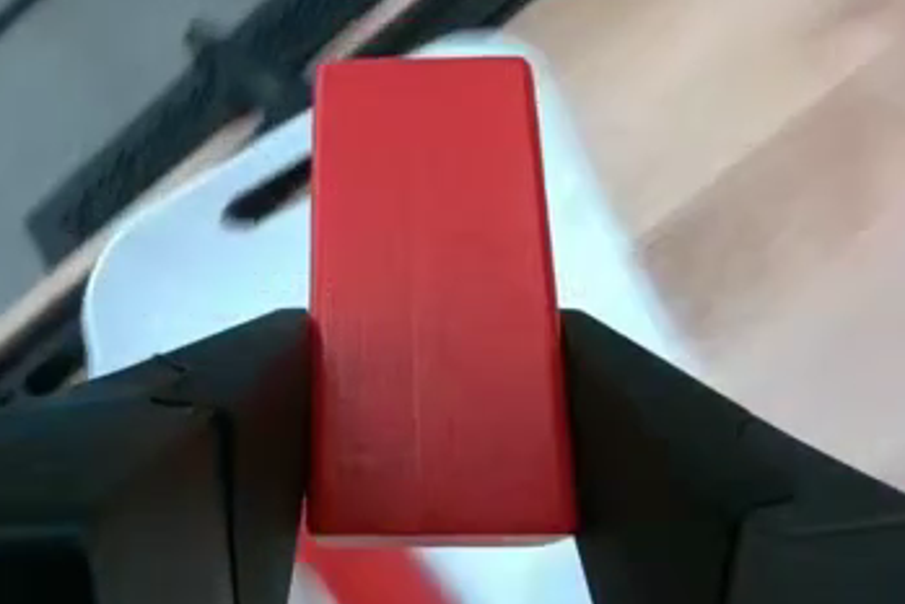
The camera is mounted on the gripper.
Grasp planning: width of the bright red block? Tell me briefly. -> Close to 29 millimeters.
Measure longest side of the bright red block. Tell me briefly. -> Somewhere around 60 millimeters.
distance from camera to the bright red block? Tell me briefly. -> 97 millimeters or so.
